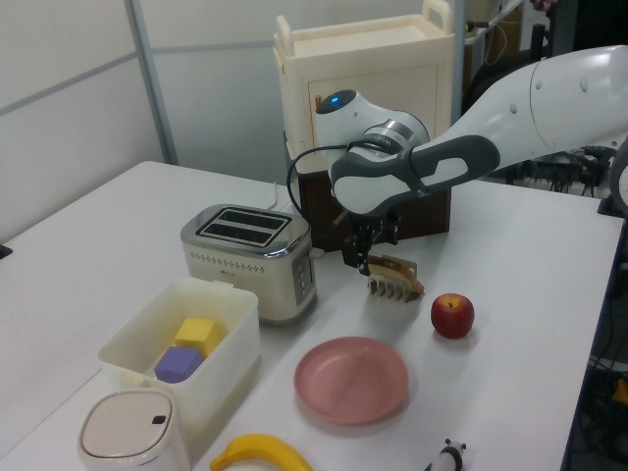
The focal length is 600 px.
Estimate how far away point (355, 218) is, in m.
1.03
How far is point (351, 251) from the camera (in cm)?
104.8
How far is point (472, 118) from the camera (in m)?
0.73
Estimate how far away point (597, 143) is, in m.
0.68
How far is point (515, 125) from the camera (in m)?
0.70
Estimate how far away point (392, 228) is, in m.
1.12
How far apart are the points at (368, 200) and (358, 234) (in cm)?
22.1
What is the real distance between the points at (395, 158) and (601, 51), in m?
0.27
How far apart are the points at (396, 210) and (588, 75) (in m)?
0.51
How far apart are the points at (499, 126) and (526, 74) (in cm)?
6.7
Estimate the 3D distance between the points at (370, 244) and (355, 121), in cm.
25.7
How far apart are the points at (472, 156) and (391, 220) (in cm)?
41.6
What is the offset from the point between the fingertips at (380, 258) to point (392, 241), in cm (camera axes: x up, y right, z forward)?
3.2, 2.5, 1.8
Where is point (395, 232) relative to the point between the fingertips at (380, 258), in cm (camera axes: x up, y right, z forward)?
5.0, 2.9, -0.5
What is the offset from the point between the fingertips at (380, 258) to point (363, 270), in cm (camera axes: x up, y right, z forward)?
-2.0, -3.5, -4.3
